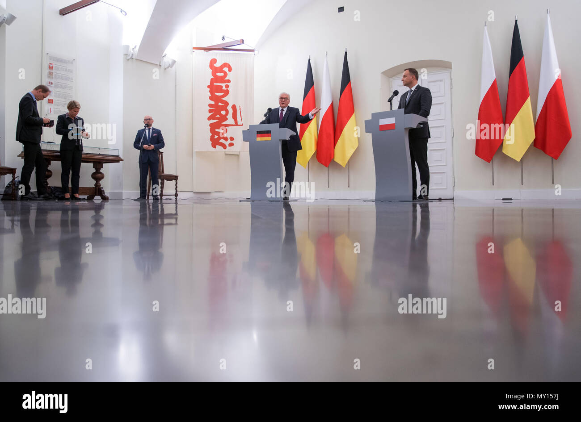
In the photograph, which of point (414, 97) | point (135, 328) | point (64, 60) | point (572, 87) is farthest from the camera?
point (64, 60)

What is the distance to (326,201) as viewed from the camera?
4.58 m

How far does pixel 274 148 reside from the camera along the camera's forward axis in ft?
13.7

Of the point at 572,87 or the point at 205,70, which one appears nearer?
the point at 572,87

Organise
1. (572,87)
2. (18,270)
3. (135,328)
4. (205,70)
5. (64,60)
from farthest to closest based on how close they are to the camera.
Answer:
(205,70)
(64,60)
(572,87)
(18,270)
(135,328)

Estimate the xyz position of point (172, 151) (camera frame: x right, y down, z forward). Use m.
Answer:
(-2.10, -1.06, 7.00)

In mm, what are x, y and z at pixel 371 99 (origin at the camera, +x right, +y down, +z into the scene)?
(1293, -1790, 6316)

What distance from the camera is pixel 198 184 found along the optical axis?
23.5 ft

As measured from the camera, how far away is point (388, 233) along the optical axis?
0.89 metres

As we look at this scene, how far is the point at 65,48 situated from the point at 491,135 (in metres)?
6.17

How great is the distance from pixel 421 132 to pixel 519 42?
2.49m

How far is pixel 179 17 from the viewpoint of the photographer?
571 cm

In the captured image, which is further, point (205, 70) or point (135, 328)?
point (205, 70)

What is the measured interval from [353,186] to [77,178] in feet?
13.2

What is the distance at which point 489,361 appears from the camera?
0.21 meters

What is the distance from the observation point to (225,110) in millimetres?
6840

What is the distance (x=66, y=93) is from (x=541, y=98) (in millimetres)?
6512

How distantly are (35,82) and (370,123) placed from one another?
4.79 metres

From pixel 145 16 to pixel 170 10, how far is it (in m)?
0.78

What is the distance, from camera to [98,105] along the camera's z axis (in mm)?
6285

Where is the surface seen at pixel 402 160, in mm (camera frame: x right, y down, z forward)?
(993, -450, 3482)

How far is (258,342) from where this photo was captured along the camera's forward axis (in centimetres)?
23
